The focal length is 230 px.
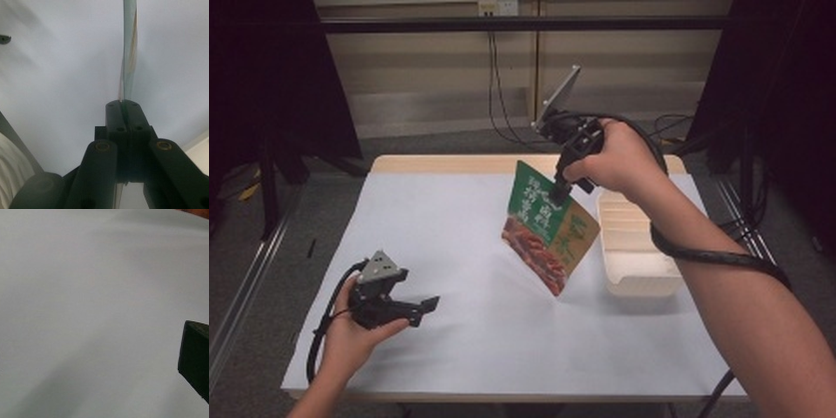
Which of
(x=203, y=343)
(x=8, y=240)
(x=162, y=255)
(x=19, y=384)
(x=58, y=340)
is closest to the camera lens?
(x=203, y=343)

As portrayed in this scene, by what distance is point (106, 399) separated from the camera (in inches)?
5.69

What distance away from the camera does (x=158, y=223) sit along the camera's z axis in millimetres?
260

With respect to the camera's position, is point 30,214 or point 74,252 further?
point 30,214

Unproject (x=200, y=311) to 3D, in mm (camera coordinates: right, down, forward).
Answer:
(76, -2, 198)

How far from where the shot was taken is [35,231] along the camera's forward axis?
22.2 cm

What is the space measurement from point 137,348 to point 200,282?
0.093m

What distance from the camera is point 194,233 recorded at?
25.8 cm

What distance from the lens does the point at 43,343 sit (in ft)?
0.516

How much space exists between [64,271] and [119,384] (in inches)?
4.15

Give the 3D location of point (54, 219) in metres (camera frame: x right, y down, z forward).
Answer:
(-0.053, -0.100, 0.236)

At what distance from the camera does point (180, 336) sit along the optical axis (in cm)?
18.2

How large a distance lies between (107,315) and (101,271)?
0.046m

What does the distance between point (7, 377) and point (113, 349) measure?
0.076 m

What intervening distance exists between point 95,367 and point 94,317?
0.040 m

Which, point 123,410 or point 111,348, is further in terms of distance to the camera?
point 111,348

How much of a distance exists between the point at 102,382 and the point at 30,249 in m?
0.139

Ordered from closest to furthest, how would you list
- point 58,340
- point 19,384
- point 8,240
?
point 19,384
point 58,340
point 8,240

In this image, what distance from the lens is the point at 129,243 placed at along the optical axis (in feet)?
0.765

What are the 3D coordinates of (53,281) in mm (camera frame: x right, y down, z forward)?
(-44, -28, 190)

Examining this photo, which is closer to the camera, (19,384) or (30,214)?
(19,384)

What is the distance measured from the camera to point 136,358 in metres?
0.165

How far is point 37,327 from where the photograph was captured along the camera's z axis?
16.4cm
